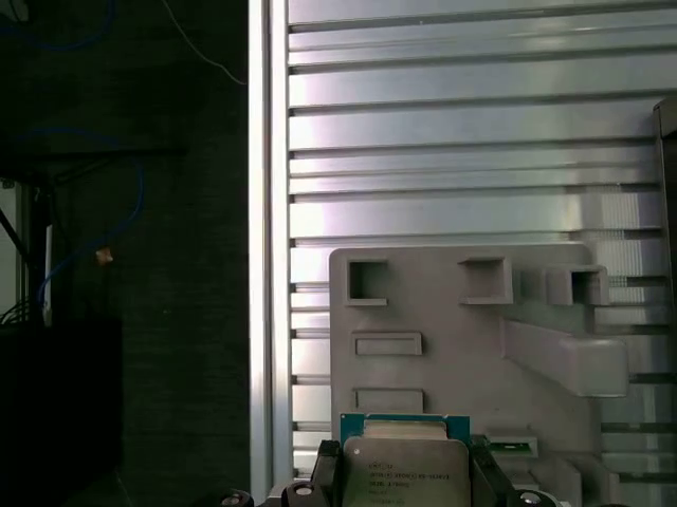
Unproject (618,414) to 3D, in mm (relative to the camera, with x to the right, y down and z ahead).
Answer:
(229, 128, 338)

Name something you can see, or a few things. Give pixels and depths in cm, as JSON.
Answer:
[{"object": "cpu", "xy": [404, 467], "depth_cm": 11.7}, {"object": "gray tray", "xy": [455, 318], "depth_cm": 34.8}]

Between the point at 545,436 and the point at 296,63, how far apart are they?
386 mm

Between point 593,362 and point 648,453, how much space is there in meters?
0.21

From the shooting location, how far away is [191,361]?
1207 mm

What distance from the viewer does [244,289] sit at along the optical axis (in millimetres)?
1209

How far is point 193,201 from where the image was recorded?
4.084 ft

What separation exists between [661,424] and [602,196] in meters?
0.19

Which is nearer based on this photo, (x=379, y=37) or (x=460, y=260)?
(x=460, y=260)

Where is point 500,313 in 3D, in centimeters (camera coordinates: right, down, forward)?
(13.4, 4.5, 34.5)

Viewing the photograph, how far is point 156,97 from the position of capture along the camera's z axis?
50.32 inches

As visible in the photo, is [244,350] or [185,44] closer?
[244,350]

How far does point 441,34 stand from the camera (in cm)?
37.1

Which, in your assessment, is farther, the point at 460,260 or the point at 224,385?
the point at 224,385

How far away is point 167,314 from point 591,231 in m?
1.15

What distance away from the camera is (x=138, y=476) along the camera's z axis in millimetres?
1191

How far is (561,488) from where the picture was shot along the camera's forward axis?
31.2 centimetres

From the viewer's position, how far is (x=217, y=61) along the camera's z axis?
127.2cm
